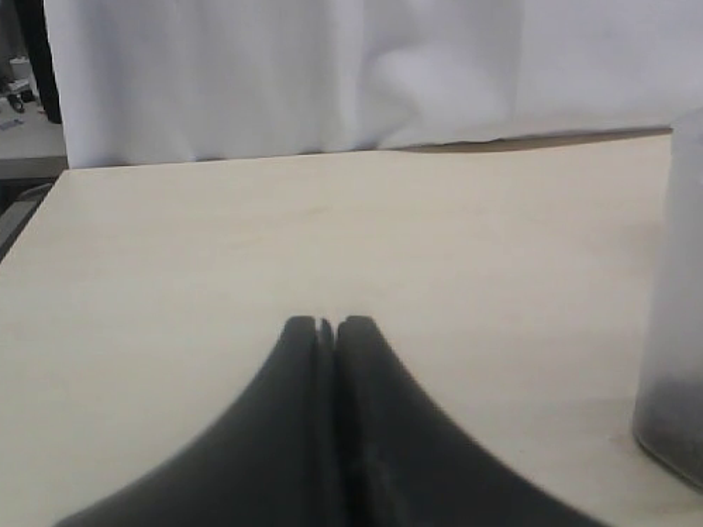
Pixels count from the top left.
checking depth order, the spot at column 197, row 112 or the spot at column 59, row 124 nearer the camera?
the spot at column 197, row 112

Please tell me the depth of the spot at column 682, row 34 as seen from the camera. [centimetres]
64.4 cm

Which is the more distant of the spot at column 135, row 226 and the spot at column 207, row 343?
the spot at column 135, row 226

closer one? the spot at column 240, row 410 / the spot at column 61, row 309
the spot at column 240, row 410

